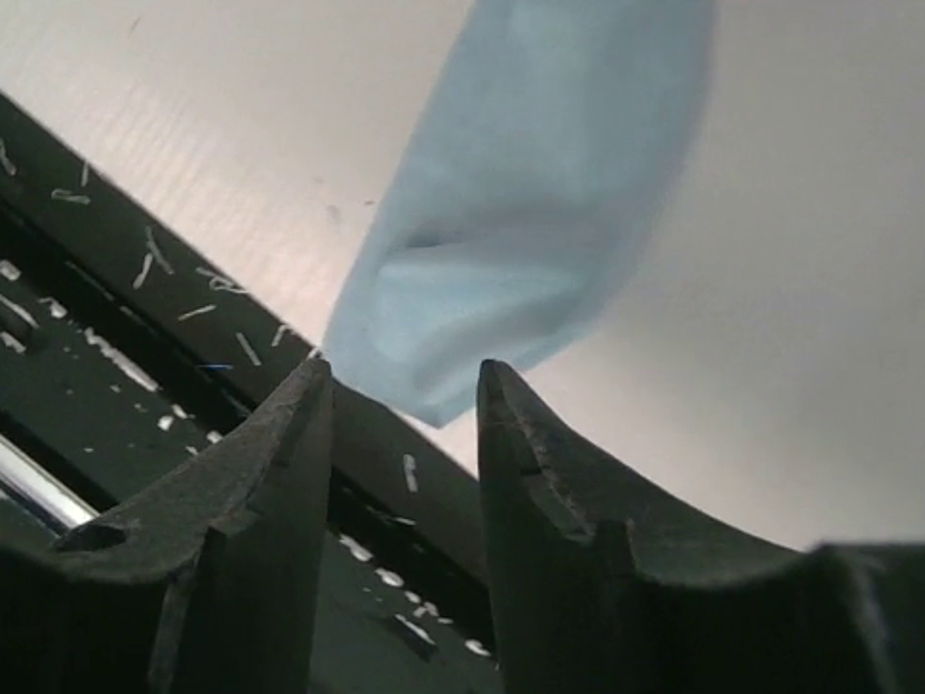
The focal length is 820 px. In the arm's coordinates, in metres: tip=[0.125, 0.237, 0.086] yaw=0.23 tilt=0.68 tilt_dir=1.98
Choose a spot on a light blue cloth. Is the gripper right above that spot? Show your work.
Light blue cloth: pixel (537, 173)
Going straight down, the gripper lands at: (445, 278)
Error right in the image: about 0.024 m
Error up in the image: about 0.029 m
Image right, in the arm's axes = (cos(yaw), sin(yaw)) = (cos(0.23), sin(0.23)) = (0.974, 0.228)
Image up, in the arm's axes = (-sin(yaw), cos(yaw)) = (-0.228, 0.974)
Move = error right * image right + error up * image up = 0.024 * (0.974, 0.228) + 0.029 * (-0.228, 0.974) = (0.017, 0.034) m
New position = tip + move = (0.125, 0.237) + (0.017, 0.034) = (0.142, 0.271) m
Length of the move = sqrt(0.017^2 + 0.034^2) = 0.038 m
Lined up (within 0.02 m)? 0.038 >= 0.02, so no
